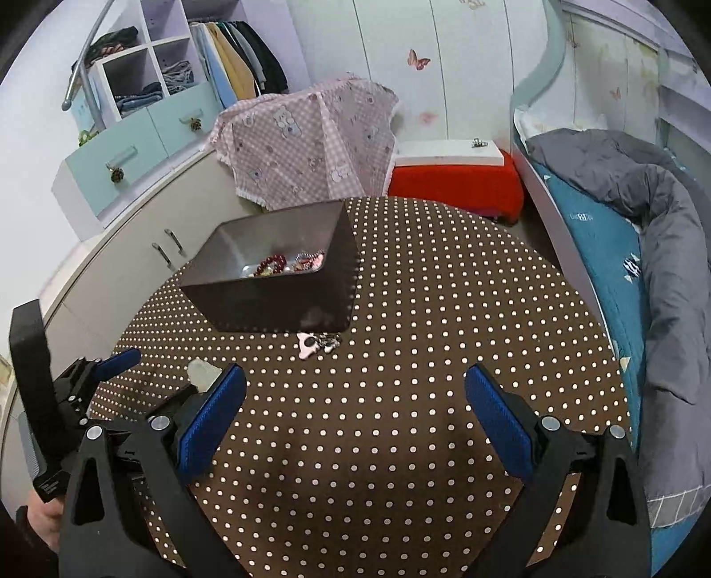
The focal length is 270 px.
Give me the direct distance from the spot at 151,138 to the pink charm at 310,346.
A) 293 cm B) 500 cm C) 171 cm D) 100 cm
D
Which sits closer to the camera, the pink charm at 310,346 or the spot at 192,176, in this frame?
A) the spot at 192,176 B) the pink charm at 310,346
B
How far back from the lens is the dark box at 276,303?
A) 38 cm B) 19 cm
B
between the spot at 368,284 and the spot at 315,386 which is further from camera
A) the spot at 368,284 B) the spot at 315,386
A
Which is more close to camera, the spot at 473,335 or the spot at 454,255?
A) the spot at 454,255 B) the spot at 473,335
B
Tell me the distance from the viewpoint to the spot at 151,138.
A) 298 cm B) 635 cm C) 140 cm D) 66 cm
D
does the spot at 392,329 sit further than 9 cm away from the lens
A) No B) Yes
B
